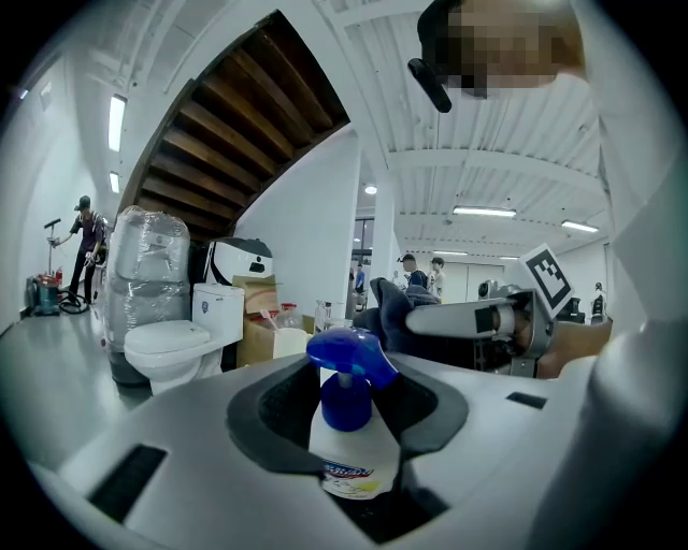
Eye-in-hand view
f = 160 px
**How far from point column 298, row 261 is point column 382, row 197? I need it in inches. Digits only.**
60.2

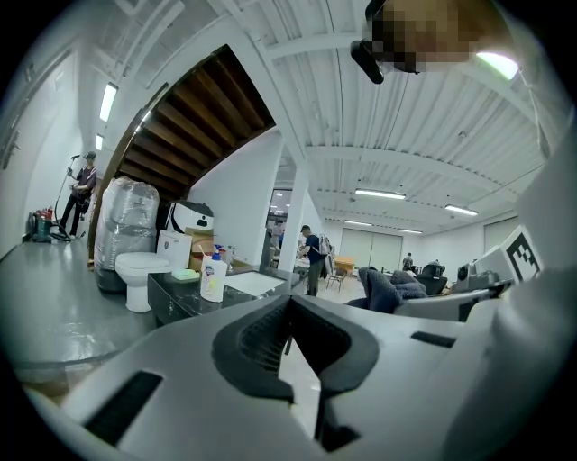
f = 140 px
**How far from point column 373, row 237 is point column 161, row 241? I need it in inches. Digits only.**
229.6

